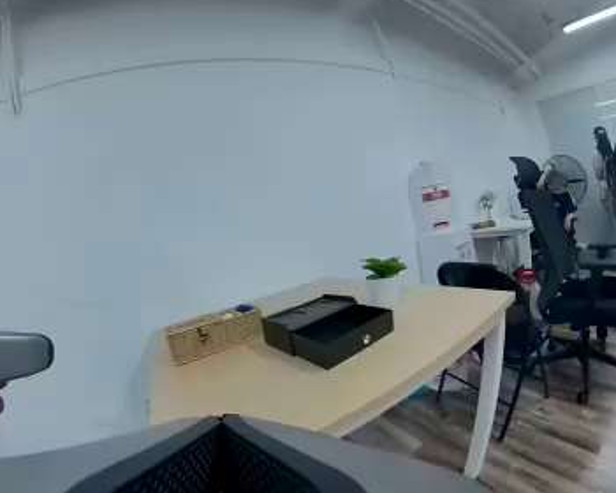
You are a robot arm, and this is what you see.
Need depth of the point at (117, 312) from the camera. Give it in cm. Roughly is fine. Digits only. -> 98
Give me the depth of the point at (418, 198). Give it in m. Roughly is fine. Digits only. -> 2.03
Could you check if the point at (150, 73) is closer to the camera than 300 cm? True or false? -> true
